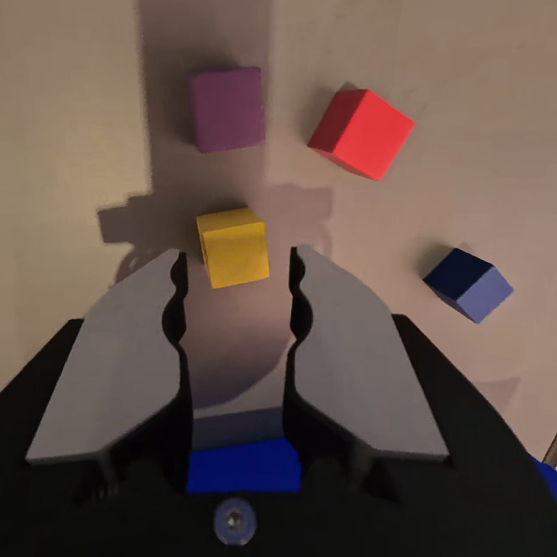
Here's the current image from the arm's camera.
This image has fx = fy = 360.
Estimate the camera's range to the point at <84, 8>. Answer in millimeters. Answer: Roughly 114 mm from the viewpoint.
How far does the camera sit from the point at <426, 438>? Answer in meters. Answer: Roughly 0.069 m from the viewpoint.
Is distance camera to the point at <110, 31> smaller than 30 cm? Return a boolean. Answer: True
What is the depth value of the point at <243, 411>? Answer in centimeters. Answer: The depth is 21.6 cm.
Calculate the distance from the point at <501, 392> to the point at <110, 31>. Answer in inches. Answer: It's about 12.8 in.
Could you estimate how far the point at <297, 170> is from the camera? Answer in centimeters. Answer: About 16.3 cm.
